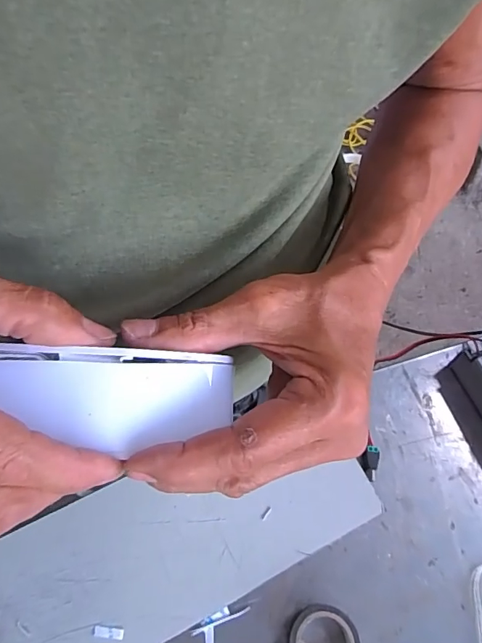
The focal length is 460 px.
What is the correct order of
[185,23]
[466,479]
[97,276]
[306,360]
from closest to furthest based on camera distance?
[185,23] → [306,360] → [97,276] → [466,479]

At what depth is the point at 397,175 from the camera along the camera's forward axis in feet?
0.960

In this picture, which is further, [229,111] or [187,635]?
[187,635]

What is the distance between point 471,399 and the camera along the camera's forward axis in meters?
0.485

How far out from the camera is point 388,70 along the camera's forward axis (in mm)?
211

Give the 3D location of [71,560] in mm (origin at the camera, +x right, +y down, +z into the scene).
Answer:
(-150, 212, 403)

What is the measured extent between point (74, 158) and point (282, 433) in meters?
0.137

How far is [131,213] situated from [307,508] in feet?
1.054

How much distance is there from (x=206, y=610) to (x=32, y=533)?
0.169 m

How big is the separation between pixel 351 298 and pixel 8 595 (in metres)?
0.388

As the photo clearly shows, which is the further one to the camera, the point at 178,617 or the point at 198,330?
the point at 178,617

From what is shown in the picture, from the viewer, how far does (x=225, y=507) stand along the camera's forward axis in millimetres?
420

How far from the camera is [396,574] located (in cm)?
40.0

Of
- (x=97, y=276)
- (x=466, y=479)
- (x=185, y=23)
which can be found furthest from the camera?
(x=466, y=479)

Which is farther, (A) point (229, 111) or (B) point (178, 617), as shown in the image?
(B) point (178, 617)

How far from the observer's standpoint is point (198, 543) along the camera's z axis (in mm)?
408

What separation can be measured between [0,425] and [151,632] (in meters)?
0.312

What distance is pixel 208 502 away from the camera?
423mm

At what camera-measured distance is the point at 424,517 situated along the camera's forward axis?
0.425 m

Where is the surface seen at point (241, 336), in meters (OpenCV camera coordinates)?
(0.000, 0.007, 0.204)

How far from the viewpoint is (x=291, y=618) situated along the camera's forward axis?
1.263ft

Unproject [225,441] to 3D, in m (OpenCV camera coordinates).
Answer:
(-0.006, 0.047, 0.178)

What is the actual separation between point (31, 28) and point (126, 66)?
31 mm
